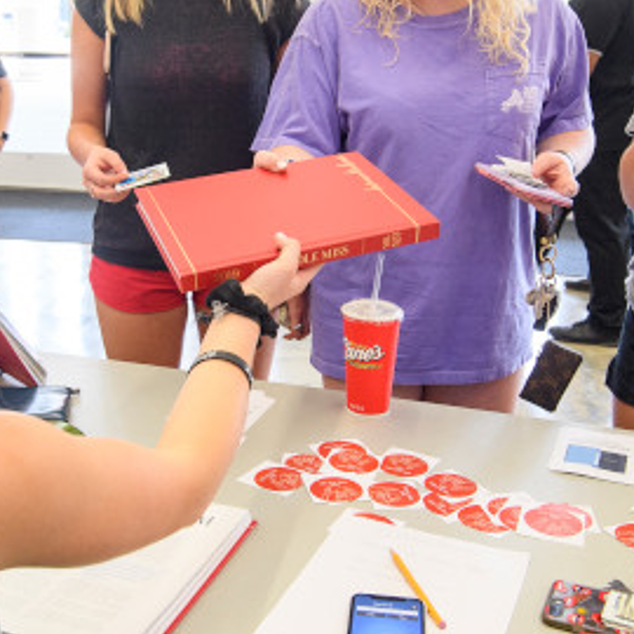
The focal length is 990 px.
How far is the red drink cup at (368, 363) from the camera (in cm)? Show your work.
Edges: (371, 297), (371, 415)
Actual size ~ 18.9 cm
Size in the image = 415 - 297 = 118 px
Distance from the camera = focal length * actual size / size in the image = 990 * 18.9 / 118 = 158.6 cm
